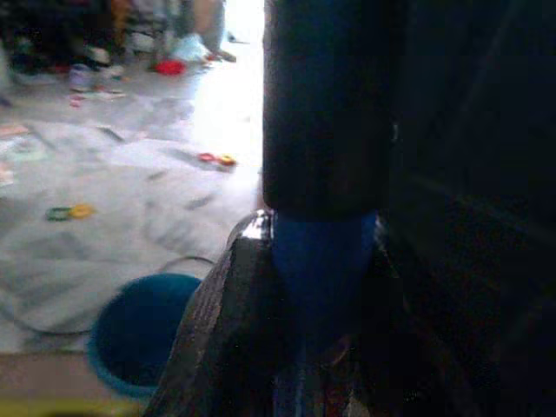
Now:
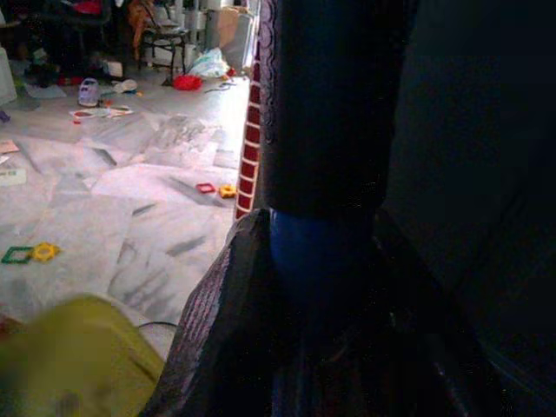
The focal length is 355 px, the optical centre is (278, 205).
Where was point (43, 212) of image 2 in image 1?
[70, 181]
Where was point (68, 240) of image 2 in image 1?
[97, 201]
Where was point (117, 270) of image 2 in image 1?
[147, 222]
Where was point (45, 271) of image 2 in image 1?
[86, 225]
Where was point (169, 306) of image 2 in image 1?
[198, 246]
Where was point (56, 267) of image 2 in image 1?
[94, 221]
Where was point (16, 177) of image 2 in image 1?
[35, 154]
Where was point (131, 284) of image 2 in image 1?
[161, 231]
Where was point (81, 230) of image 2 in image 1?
[107, 194]
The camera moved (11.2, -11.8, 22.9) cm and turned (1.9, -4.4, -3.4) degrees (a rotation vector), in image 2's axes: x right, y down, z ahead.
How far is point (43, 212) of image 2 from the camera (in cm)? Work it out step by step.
In image 1: (70, 181)
Lens distortion: small
Corrected for the turn = (70, 181) rotated by (-1.9, 4.4, 3.4) degrees = (107, 183)
Parallax in x = 107 - 43 = 64 px
Pixels from centre = 107 - 278 = -171 px
Depth = (focal length * move right - pixels from centre * move ahead) / parallax = (355 * 11.2 - (-171) * 22.9) / 64 = (3976 - (-3915.9)) / 64 = 7891.9 / 64 = 123.3 cm
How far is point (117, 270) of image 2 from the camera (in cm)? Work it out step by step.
In image 1: (147, 222)
Lens distortion: small
Corrected for the turn = (147, 222) rotated by (-1.9, 4.4, 3.4) degrees = (176, 226)
Parallax in x = 176 - 117 = 59 px
Pixels from centre = 176 - 278 = -102 px
Depth = (focal length * move right - pixels from centre * move ahead) / parallax = (355 * 11.2 - (-102) * 22.9) / 59 = (3976 - (-2335.8)) / 59 = 6311.8 / 59 = 107.0 cm
